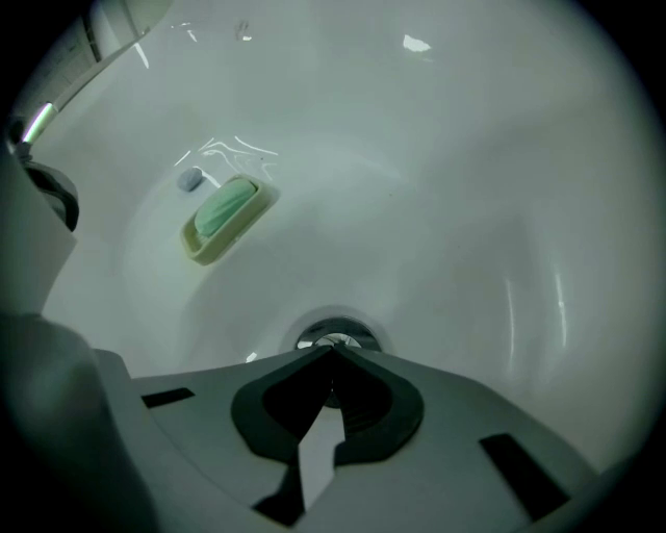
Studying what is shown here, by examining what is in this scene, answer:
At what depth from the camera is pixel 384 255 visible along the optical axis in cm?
15.1

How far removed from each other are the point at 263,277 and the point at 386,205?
0.509 ft

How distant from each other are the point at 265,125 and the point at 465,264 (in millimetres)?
411

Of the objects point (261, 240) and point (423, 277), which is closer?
point (423, 277)

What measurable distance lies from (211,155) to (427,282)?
0.46 m

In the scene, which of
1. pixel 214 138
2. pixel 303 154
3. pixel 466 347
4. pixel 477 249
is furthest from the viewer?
pixel 214 138

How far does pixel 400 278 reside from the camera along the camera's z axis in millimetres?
143

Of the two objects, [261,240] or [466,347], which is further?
[261,240]

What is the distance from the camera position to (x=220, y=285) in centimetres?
16.2

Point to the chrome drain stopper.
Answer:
[336,334]

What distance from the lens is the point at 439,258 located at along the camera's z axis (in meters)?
0.14

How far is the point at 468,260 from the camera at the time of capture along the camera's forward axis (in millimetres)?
134

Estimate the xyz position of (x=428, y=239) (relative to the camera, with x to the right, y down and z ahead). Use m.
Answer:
(0.097, -0.027, 0.147)

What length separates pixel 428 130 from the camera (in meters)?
0.19

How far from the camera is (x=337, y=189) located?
0.18 metres

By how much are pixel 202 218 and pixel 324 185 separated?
0.519 ft

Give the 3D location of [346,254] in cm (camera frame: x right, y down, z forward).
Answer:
(1.2, -1.1, 15.7)

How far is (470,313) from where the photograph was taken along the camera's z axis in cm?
12.0
